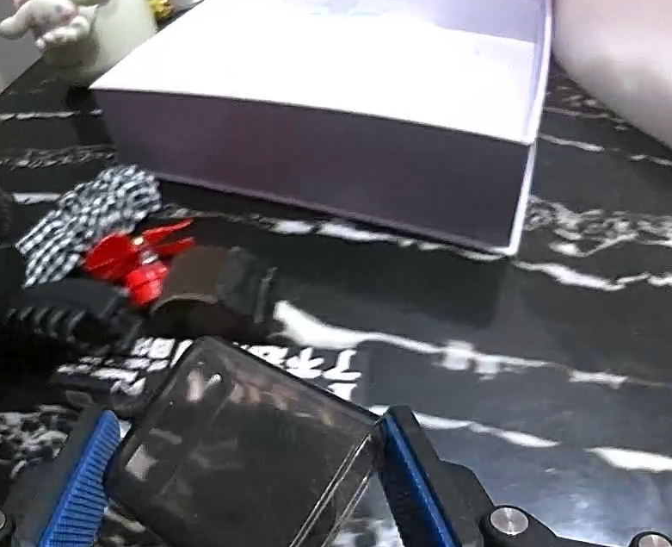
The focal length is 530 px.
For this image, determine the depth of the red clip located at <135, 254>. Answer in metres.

0.203 m

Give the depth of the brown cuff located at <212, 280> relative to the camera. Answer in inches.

6.9 in

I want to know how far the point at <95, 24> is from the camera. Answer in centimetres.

32.2 cm

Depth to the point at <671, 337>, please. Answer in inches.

7.4 in

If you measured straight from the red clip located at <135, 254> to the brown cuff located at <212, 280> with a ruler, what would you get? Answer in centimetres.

5.0 cm

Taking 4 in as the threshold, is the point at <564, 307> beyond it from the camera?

Yes

